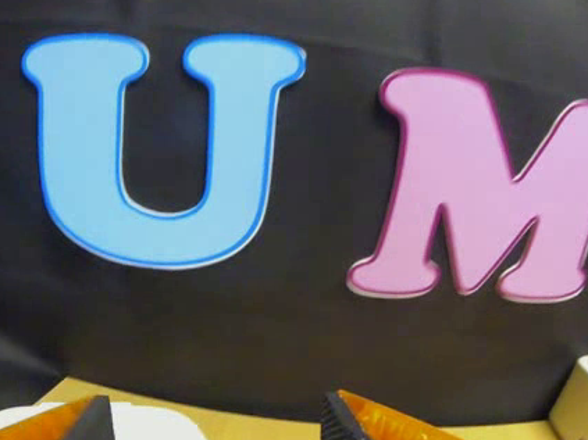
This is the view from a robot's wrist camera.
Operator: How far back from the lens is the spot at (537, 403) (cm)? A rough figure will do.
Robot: 67 centimeters
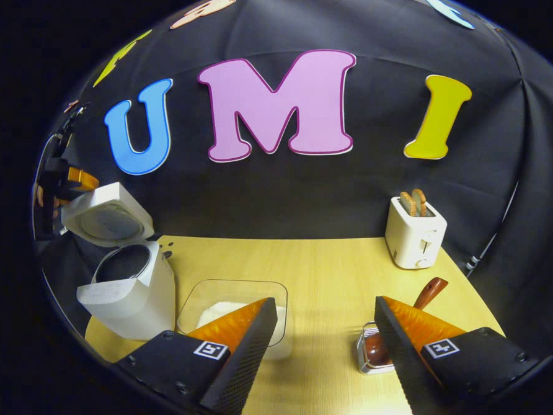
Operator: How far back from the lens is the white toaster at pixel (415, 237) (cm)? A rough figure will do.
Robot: 40 centimeters
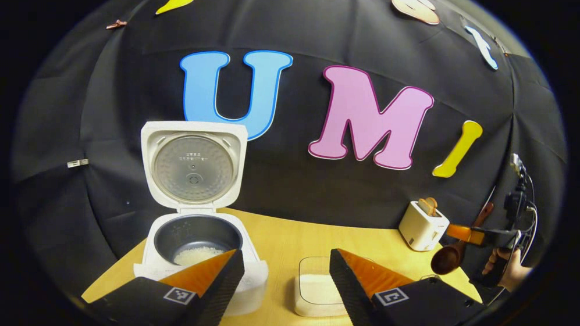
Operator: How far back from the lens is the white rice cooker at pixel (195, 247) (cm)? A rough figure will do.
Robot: 42 centimeters
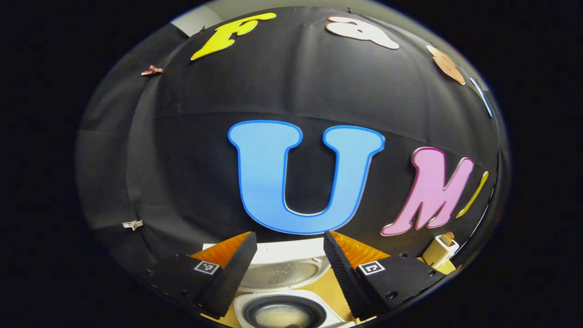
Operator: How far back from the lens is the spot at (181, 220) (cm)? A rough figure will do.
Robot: 42 centimeters
